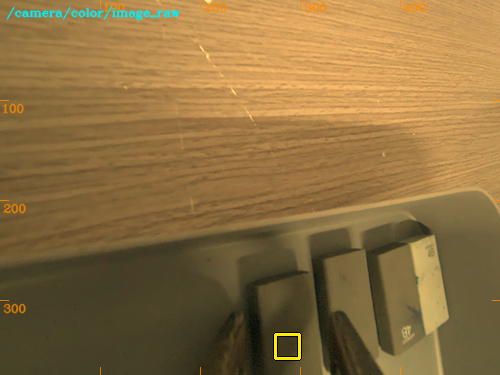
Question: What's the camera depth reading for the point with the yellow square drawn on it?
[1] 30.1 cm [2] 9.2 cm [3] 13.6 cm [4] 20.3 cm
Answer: 2

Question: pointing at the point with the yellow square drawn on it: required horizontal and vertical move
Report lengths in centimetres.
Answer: 0.2 cm to the right, 0.2 cm down

